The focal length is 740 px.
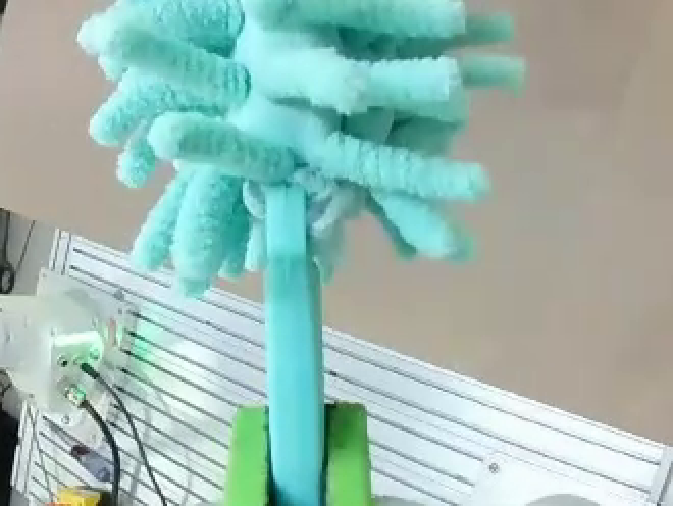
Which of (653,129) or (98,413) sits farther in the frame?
(98,413)

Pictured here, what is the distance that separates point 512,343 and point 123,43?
1.829 feet

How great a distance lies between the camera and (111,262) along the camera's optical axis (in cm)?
111.4

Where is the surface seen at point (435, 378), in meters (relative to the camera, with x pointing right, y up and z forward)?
(0.109, -0.137, 0.799)

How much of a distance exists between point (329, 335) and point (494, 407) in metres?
0.22

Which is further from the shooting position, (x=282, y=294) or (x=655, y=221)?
(x=655, y=221)

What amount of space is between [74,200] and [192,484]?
1.402 ft

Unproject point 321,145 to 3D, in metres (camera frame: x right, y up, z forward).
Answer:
(-0.002, 0.016, 0.110)

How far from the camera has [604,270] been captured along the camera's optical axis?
58.3cm

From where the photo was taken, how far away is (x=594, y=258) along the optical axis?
0.59 metres

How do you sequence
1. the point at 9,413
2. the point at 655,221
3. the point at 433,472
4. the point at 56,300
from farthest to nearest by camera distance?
1. the point at 9,413
2. the point at 56,300
3. the point at 433,472
4. the point at 655,221

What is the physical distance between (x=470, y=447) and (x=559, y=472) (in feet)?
0.34

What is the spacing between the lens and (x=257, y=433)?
0.12 metres

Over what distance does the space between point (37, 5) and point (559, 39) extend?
816 millimetres

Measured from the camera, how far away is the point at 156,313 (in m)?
1.05

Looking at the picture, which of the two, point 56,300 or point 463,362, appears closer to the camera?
point 463,362

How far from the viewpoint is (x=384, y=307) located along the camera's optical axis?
0.69 meters

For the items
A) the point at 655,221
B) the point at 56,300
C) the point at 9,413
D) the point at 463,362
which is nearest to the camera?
the point at 655,221

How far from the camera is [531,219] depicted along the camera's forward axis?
24.42 inches

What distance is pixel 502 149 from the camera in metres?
0.64

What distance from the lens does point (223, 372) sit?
0.98m

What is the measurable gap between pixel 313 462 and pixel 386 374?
28.58 inches

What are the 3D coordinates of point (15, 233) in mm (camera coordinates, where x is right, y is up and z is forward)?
(-1160, 70, 2496)
